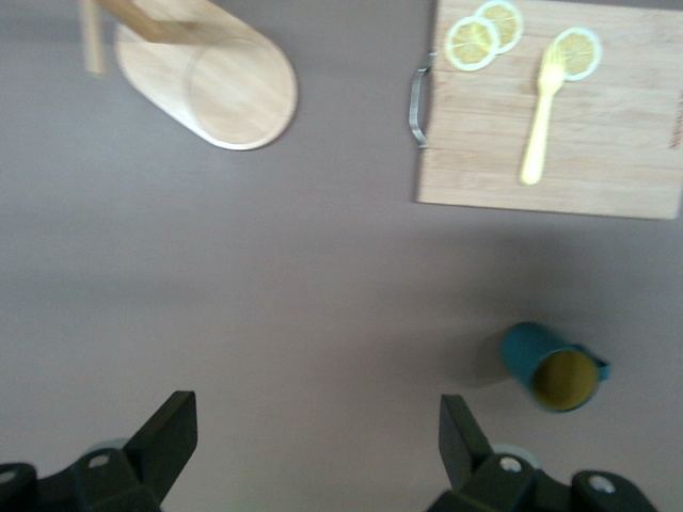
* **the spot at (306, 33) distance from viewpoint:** 49 cm
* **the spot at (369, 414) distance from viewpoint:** 58 cm
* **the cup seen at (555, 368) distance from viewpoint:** 53 cm
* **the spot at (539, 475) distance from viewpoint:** 10 cm
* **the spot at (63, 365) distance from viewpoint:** 56 cm
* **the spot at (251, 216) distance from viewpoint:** 53 cm
